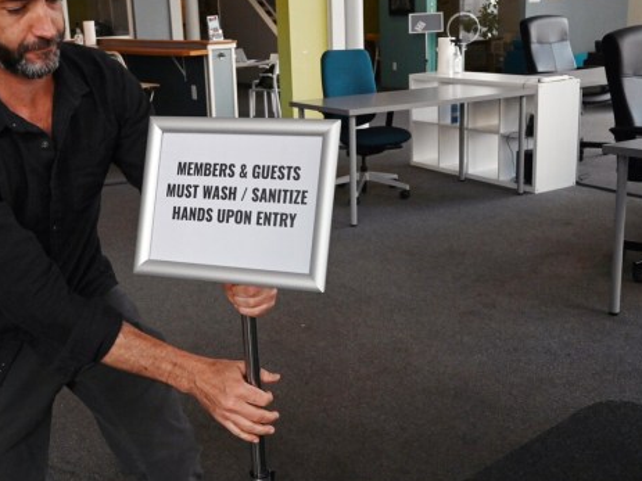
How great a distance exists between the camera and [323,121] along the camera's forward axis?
3.60ft

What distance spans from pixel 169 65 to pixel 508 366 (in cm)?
609

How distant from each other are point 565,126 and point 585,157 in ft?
4.34

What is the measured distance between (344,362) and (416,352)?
0.28 metres

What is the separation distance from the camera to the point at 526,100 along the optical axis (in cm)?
534

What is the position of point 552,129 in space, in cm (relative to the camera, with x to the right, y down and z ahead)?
(157, -76, 537)

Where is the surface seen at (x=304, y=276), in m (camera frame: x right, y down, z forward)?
(-0.02, 0.05, 1.04)

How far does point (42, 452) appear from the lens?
4.96 feet

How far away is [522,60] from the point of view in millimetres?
9226

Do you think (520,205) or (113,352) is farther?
(520,205)

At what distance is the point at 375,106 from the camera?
4.65m

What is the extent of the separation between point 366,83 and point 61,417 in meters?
3.54

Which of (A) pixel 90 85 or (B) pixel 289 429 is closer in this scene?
(A) pixel 90 85

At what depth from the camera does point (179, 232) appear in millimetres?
1142

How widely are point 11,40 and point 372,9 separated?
1373cm

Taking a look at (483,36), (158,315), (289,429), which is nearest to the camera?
(289,429)

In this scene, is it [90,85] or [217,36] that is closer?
[90,85]

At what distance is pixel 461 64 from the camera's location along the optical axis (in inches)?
241

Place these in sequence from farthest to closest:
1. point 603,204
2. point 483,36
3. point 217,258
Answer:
point 483,36, point 603,204, point 217,258

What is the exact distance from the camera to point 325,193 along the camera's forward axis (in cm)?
104

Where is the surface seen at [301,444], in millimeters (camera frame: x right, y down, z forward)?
(-61, 622, 2400)

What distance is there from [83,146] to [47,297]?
337 mm

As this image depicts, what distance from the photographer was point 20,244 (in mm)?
1222
